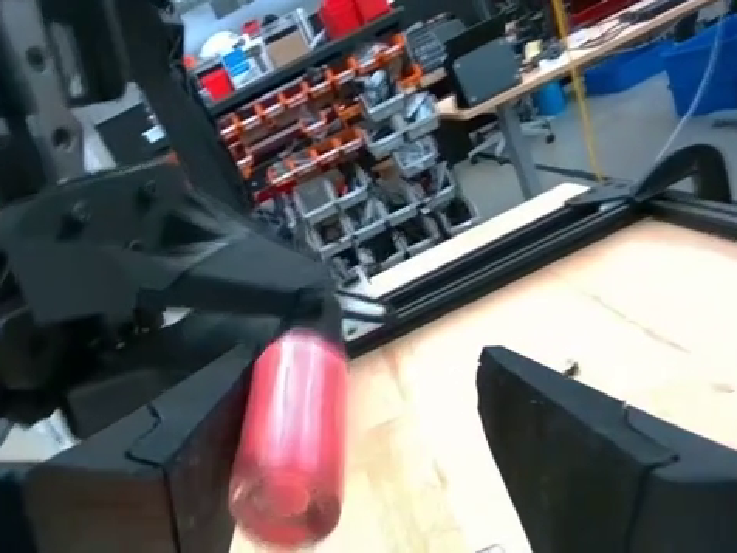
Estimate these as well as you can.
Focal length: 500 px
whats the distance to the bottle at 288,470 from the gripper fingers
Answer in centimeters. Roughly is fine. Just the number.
4
